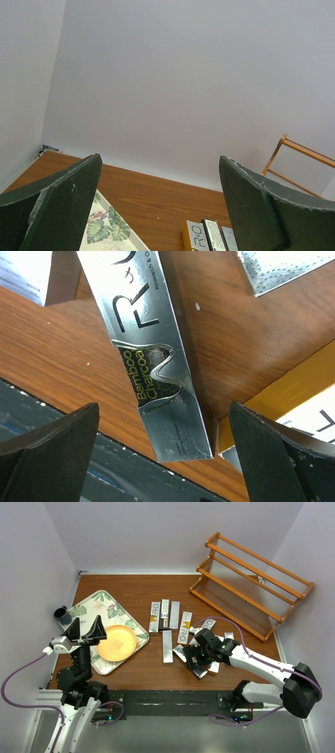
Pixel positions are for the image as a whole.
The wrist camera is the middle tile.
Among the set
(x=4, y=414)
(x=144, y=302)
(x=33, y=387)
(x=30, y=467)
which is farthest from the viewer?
(x=4, y=414)

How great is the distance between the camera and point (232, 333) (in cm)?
17.0

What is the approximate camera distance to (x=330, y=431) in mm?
142

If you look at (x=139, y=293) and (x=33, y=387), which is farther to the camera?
(x=33, y=387)

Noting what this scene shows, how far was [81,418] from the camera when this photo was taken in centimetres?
11.9

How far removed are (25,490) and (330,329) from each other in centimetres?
19.0

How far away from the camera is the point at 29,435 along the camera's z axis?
90 mm

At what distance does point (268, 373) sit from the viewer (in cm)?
17.6

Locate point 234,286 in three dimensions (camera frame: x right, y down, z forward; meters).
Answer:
(0.046, -0.061, 0.157)

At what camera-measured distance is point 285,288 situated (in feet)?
0.49

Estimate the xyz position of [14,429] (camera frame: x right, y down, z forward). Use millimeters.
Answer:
(-183, 64, 266)

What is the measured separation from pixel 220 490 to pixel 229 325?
176 millimetres

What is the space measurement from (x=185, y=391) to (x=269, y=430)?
0.07 meters

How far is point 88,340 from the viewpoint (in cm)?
19.8

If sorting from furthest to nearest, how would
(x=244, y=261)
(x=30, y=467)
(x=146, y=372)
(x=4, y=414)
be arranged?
1. (x=4, y=414)
2. (x=146, y=372)
3. (x=244, y=261)
4. (x=30, y=467)

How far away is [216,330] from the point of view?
0.17 metres

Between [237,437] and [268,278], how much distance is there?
87 mm

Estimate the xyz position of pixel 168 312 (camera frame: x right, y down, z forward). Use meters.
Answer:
(0.001, -0.038, 0.134)

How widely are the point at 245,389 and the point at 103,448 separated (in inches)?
6.46

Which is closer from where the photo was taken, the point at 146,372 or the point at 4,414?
the point at 146,372

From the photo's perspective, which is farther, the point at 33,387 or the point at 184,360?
the point at 33,387

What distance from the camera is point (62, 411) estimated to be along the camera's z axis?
24.2cm
